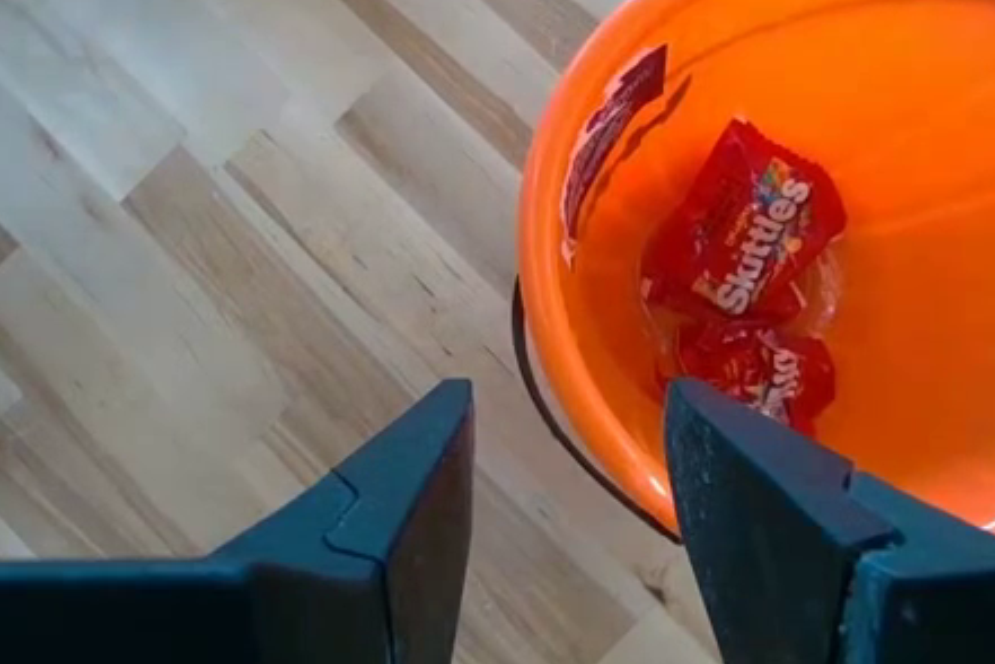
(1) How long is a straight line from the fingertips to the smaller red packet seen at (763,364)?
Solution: roughly 19.4 centimetres
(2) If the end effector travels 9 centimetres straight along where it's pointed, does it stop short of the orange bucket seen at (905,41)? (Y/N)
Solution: Y
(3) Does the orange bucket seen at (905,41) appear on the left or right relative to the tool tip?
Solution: I'm going with right.
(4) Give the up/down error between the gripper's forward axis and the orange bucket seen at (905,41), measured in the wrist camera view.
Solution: 4.7 centimetres up in the tool frame.
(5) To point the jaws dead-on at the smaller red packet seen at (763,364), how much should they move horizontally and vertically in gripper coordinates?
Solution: You'd move 8.6 centimetres right and 7.3 centimetres down.
